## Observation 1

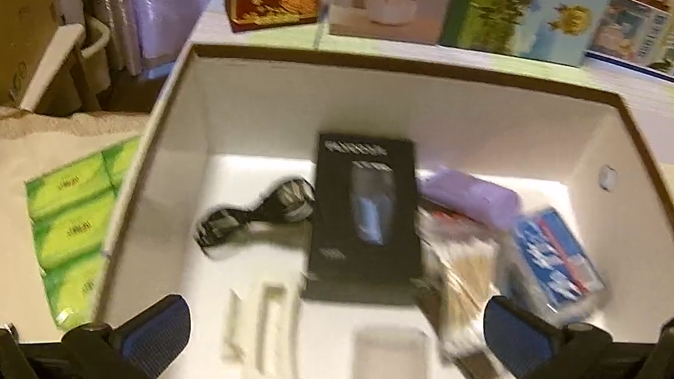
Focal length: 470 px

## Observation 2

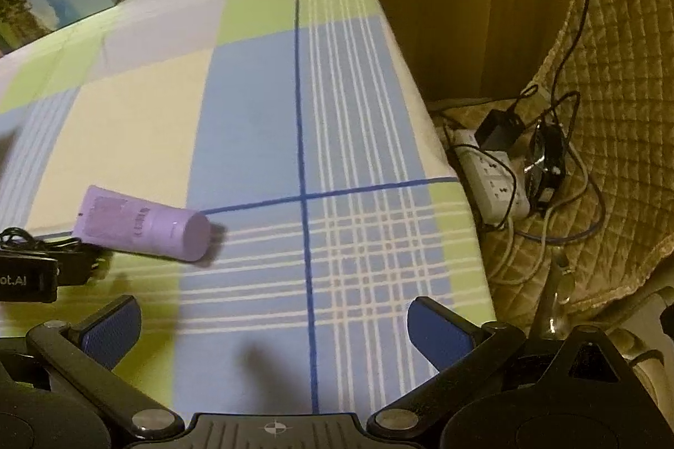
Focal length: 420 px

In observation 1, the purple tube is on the right.
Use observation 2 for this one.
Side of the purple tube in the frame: left.
